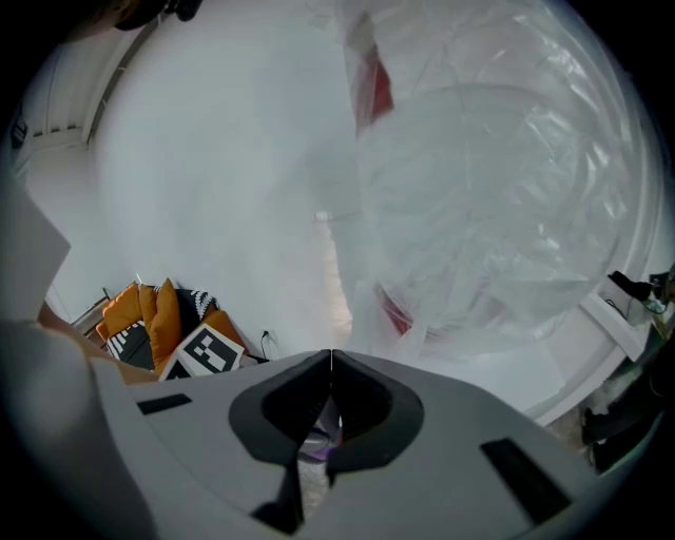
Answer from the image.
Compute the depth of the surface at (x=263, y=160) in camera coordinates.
The camera is 416 millimeters from the surface at (x=263, y=160).
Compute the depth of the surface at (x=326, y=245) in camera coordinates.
The camera is 512 millimeters from the surface at (x=326, y=245).
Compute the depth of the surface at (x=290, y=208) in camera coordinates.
The camera is 475 millimeters from the surface at (x=290, y=208).
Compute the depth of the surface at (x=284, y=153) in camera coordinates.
The camera is 399 millimeters from the surface at (x=284, y=153).
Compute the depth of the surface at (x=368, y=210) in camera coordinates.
The camera is 439 millimeters from the surface at (x=368, y=210).
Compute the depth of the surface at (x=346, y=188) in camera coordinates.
The camera is 422 millimeters from the surface at (x=346, y=188).
